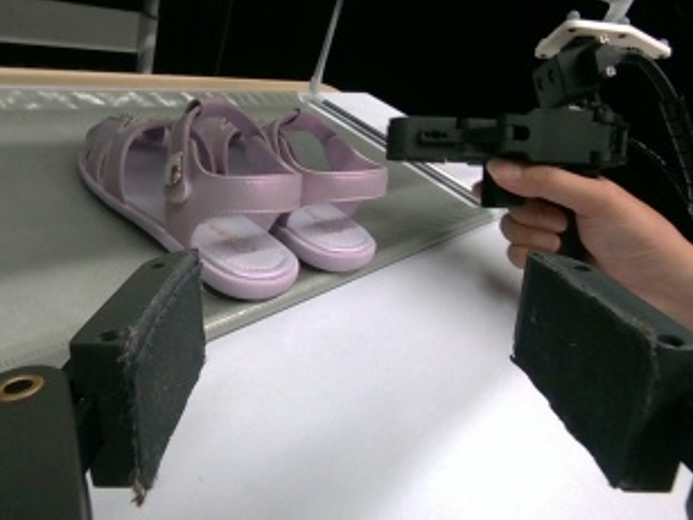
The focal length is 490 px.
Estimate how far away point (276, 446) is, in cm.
19.4
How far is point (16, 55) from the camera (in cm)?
166.4
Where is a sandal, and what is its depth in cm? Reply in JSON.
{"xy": [197, 182], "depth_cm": 22.6}
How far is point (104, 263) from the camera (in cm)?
24.4
